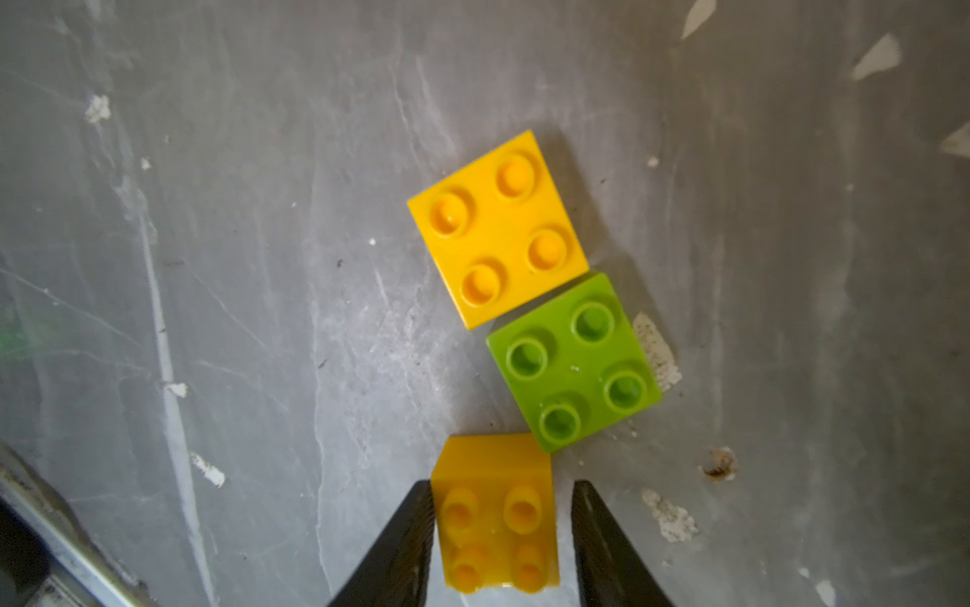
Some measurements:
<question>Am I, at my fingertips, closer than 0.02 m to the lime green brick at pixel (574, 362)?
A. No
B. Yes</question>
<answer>A.</answer>
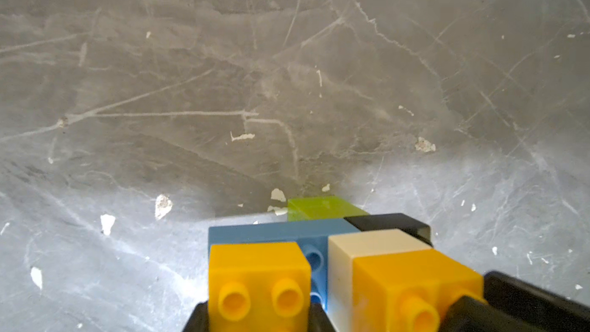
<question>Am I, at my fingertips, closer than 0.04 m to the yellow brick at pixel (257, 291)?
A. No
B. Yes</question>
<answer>B.</answer>
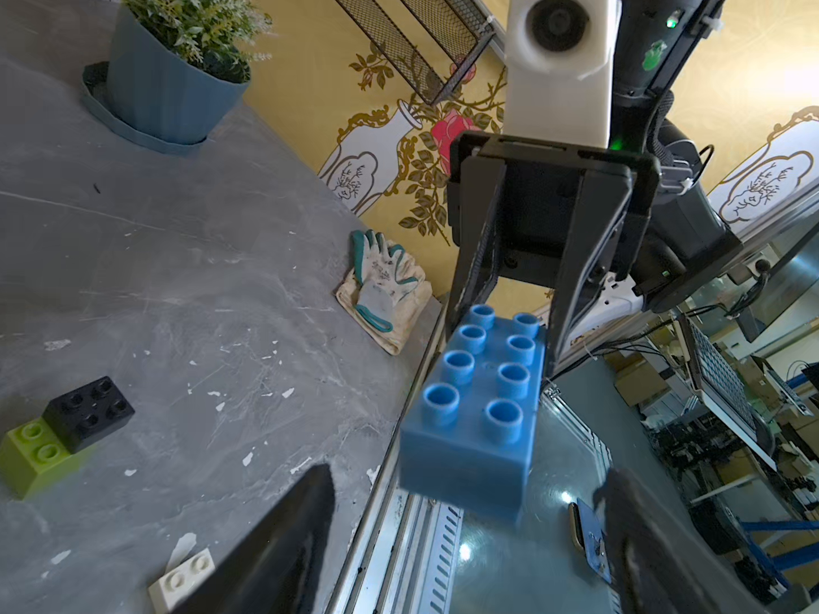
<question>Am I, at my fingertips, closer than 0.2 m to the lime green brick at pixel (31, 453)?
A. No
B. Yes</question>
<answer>A.</answer>
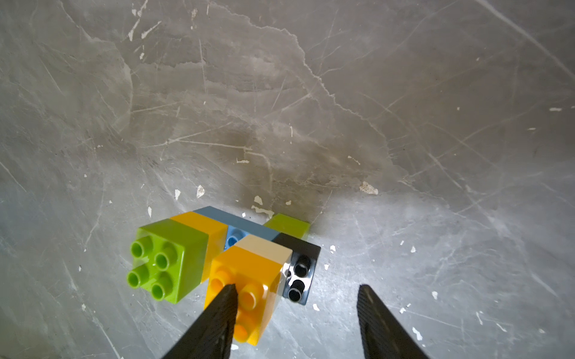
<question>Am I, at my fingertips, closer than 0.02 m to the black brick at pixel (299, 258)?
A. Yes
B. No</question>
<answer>B.</answer>
